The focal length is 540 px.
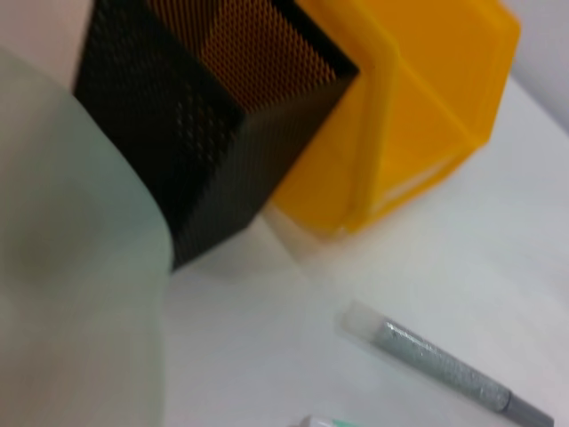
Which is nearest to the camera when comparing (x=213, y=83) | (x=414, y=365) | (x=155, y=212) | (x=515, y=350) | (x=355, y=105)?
(x=213, y=83)

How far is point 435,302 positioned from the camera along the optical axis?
12.71 inches

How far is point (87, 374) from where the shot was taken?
0.18 metres

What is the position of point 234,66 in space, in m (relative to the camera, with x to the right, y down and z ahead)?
(-0.020, -0.069, 0.248)

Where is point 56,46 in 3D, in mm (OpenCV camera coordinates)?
(-121, -92, 297)

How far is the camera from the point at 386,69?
216mm

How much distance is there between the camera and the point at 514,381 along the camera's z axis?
12.41 inches

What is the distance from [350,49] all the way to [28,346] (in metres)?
0.17

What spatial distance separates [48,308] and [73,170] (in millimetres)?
52

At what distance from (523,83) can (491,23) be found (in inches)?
13.60

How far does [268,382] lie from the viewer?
0.24m

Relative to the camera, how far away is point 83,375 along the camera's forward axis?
7.06 inches

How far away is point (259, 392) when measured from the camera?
23.6 centimetres

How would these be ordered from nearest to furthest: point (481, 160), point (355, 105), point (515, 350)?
point (355, 105)
point (515, 350)
point (481, 160)

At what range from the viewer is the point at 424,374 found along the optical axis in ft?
0.94

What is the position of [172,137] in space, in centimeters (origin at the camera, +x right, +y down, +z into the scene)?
(-3.7, -2.7, 18.9)

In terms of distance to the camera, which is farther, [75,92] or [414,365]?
[414,365]

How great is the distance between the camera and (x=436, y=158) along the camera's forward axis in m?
0.30

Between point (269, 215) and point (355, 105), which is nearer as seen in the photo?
point (355, 105)

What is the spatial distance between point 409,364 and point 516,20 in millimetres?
199

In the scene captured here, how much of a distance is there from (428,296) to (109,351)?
8.10 inches

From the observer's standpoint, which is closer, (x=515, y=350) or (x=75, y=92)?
(x=75, y=92)

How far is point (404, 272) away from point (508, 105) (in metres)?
0.30
